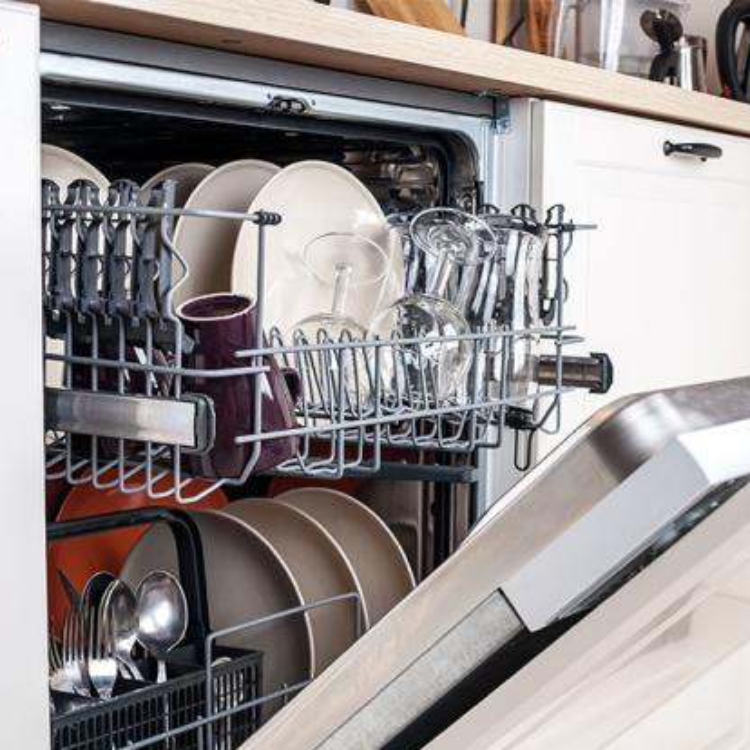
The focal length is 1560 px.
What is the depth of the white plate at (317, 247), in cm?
135.9
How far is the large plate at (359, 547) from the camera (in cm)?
153.7
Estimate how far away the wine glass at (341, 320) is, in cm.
136.1
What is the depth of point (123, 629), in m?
1.247
